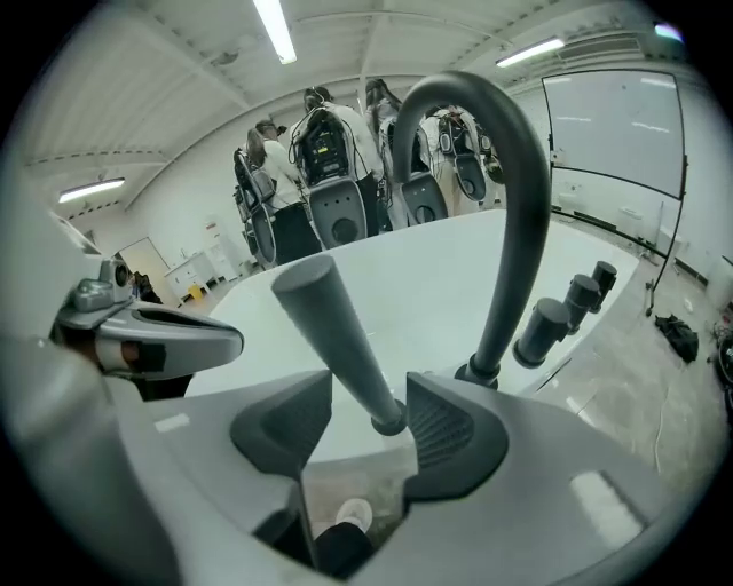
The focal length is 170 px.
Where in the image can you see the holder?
[389, 422]

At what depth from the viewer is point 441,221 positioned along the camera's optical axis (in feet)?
2.44

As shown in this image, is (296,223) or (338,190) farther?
(296,223)

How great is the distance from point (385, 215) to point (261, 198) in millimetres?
944

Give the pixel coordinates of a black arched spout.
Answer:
(521, 196)

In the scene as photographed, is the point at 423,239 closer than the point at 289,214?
Yes

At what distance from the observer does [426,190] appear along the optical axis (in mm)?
1139

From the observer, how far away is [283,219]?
1166 mm

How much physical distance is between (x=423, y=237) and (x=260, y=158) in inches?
47.50

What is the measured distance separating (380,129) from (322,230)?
0.76m

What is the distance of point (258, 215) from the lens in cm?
113.3

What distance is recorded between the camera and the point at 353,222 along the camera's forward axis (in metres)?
0.99

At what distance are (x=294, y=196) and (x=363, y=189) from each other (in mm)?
489

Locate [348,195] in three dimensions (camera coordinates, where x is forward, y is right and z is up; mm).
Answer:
(914, -129, 542)

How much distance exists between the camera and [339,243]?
3.417ft

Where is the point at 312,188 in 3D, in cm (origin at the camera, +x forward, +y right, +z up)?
(87.1, -33.5, 57.6)

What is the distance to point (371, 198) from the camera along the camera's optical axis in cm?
108.5

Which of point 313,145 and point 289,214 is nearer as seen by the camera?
point 313,145

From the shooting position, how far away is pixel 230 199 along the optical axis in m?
2.28
